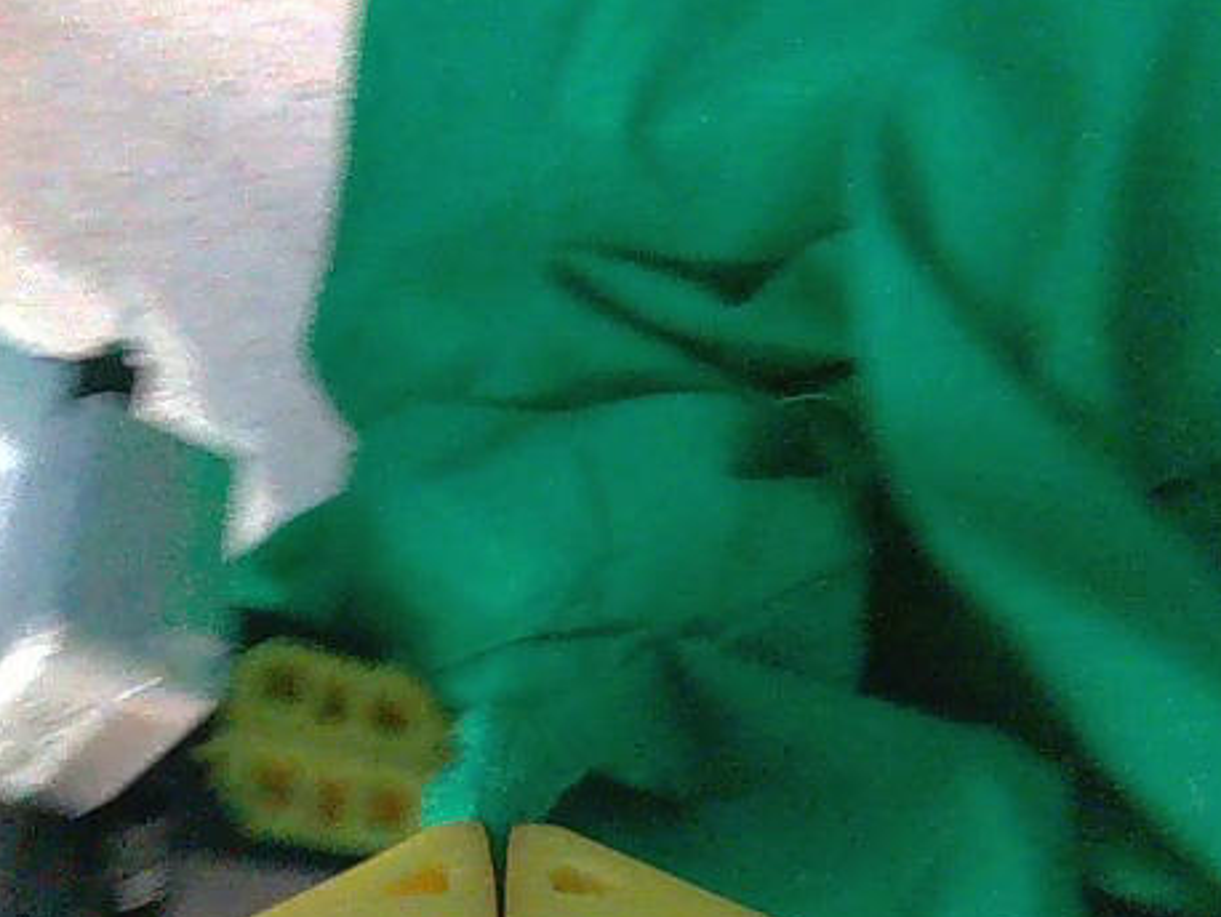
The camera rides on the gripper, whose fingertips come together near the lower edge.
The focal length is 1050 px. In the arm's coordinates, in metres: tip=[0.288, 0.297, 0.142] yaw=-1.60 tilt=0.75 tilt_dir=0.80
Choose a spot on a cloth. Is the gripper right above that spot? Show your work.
Cloth: pixel (825, 326)
Spot straight below the gripper: (784, 738)
Error right in the image ≈ -0.001 m
Error up in the image ≈ 0.064 m
Image right, in the arm's axes = (cos(yaw), sin(yaw)) = (cos(-1.60), sin(-1.60)) = (-0.029, -1.000)
Image up, in the arm's axes = (-sin(yaw), cos(yaw)) = (1.000, -0.029)
Move = error right · image right + error up · image up = -0.001 · (-0.029, -1.000) + 0.064 · (1.000, -0.029) = (0.064, -0.001) m
Goal = tip + move = (0.288, 0.297) + (0.064, -0.001) = (0.352, 0.296) m
Length of the move = √(0.064² + (-0.001)²) = 0.064 m
Lined up (within 0.02 m)? 0.064 ≥ 0.02, so no
